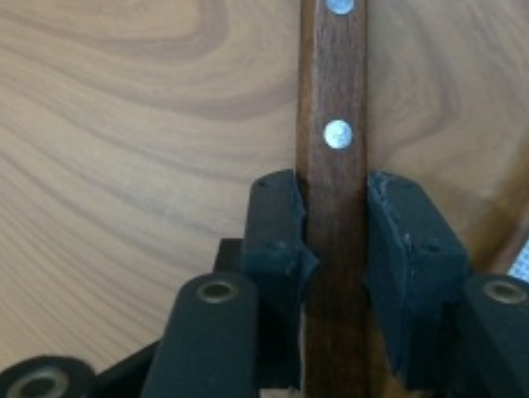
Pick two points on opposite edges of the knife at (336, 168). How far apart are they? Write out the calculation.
True size ~ 1.2 cm
Endpoints: (296, 168), (365, 169)
Size in pixels = sqrt((365 - 296)**2 + (169 - 168)**2) = 69 px
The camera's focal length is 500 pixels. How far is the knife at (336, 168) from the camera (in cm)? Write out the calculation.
Depth = focal length * true size / size in pixels = 500 * 1.2 / 69 = 8.7 cm
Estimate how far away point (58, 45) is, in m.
0.132
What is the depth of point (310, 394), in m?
0.090
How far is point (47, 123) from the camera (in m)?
0.134
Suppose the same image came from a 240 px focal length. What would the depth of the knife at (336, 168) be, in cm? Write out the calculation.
Depth = focal length * true size / size in pixels = 240 * 1.2 / 69 = 4.2 cm
